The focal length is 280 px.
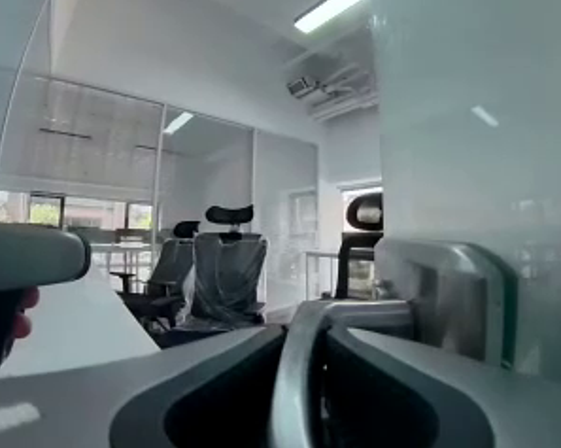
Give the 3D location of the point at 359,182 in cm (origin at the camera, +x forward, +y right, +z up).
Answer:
(404.1, 116.2, 60.3)

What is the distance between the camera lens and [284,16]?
120.24 inches

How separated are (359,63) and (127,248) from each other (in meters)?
3.721

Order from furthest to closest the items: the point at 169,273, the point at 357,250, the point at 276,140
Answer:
the point at 276,140
the point at 169,273
the point at 357,250

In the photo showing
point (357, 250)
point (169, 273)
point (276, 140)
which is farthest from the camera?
point (276, 140)

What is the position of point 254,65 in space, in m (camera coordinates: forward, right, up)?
(3.534, -0.402, 2.147)

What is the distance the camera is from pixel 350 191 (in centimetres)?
434.4

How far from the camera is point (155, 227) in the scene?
2.977m

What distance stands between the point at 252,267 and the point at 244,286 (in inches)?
5.13

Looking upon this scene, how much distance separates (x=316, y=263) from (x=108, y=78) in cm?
355.1

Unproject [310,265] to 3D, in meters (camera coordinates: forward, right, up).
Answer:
(4.196, 0.437, -0.618)

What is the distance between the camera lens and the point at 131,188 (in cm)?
288.2

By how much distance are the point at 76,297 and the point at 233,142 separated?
273.9cm

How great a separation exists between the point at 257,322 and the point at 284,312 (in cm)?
231.7

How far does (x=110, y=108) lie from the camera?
8.743ft

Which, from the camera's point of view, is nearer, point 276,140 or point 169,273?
point 169,273

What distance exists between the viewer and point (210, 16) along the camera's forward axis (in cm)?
306.4

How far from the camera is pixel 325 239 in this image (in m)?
4.346

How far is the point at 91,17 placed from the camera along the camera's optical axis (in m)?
2.280

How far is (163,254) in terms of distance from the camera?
8.973 feet

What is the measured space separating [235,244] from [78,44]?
103.25 inches

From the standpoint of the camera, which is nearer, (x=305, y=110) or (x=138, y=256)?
(x=138, y=256)

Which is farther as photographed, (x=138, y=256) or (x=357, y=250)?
(x=138, y=256)
